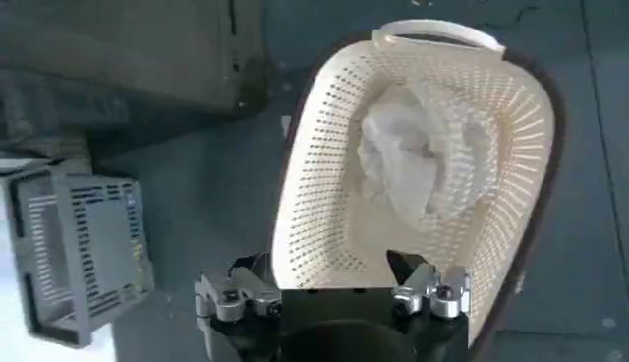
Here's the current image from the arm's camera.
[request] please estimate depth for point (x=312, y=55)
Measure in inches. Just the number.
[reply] 21.8
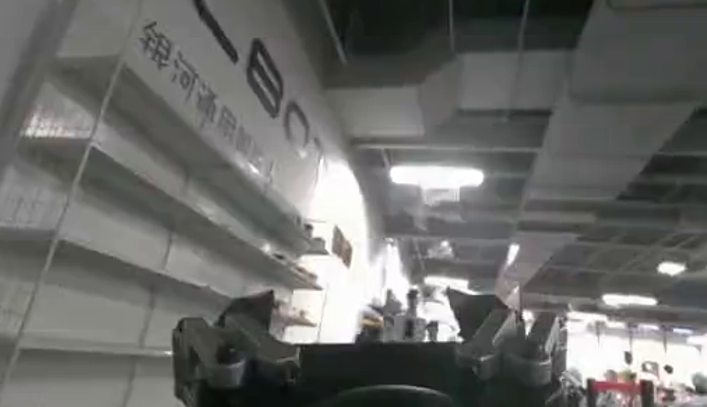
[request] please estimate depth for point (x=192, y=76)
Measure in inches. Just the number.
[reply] 112.9
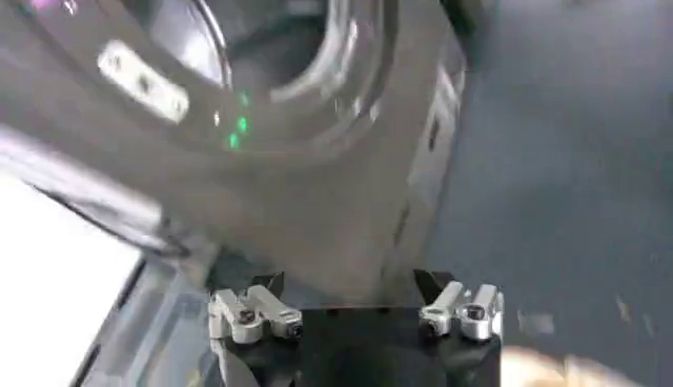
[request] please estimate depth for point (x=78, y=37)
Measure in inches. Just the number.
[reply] 11.4
